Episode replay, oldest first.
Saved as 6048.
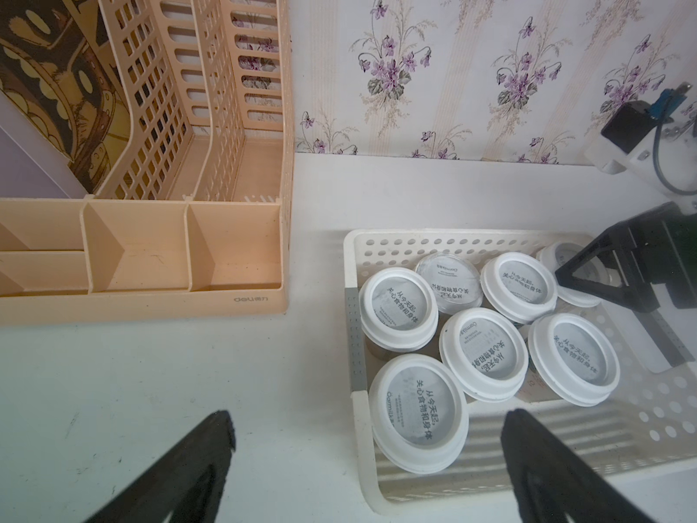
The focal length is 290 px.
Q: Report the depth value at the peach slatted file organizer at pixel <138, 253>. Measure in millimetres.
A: Approx. 314 mm.
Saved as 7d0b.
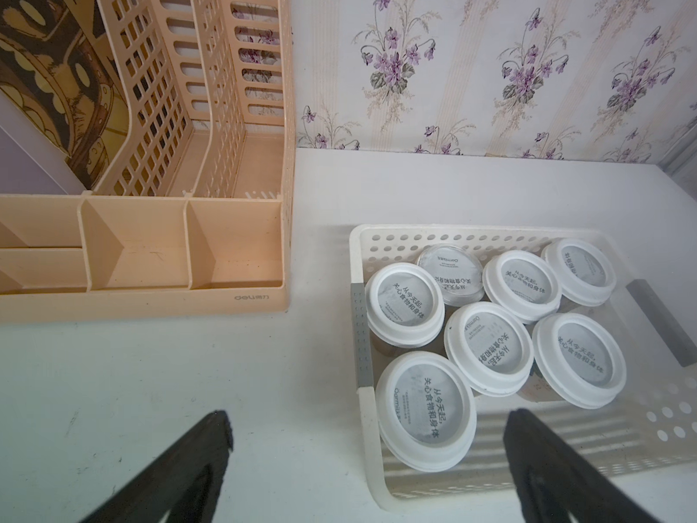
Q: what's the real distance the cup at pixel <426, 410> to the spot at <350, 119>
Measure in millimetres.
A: Approx. 444 mm.
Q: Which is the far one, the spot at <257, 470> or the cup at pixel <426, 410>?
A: The spot at <257, 470>.
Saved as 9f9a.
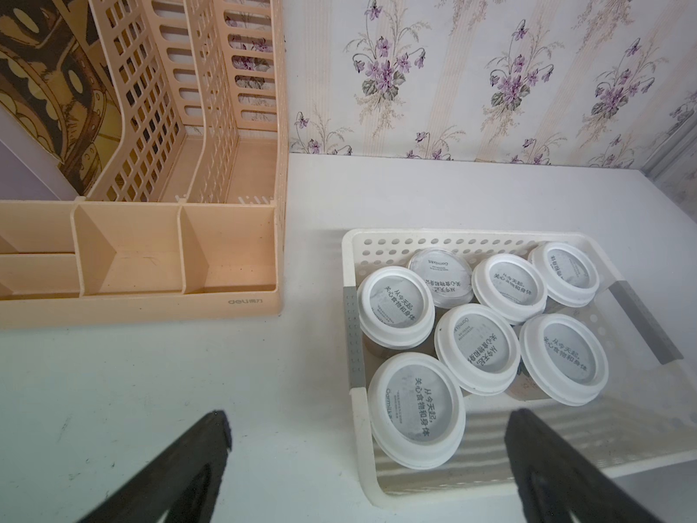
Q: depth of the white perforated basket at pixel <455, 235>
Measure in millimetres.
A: Approx. 309 mm.
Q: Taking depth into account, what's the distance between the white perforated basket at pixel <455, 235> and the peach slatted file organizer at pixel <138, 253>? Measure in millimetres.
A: Approx. 326 mm.
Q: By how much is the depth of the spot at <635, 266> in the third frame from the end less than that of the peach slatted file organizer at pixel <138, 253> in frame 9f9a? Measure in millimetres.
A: 99 mm.
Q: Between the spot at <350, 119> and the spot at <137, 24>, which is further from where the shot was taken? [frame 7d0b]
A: The spot at <350, 119>.
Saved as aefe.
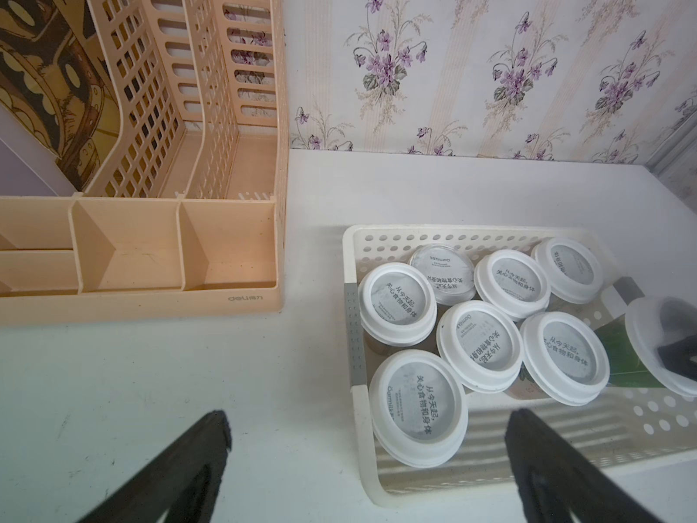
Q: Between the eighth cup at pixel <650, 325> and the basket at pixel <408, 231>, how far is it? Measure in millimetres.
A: Approx. 206 mm.
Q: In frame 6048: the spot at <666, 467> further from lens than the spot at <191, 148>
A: No.
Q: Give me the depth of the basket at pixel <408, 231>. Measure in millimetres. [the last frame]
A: Approx. 298 mm.
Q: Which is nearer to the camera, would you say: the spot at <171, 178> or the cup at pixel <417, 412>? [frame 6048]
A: The cup at pixel <417, 412>.
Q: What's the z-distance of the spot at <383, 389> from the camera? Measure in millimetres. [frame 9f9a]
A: Approx. 208 mm.
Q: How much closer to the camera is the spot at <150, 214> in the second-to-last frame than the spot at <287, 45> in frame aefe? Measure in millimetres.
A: 146 mm.
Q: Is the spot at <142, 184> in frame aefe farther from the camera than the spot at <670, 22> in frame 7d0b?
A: No.
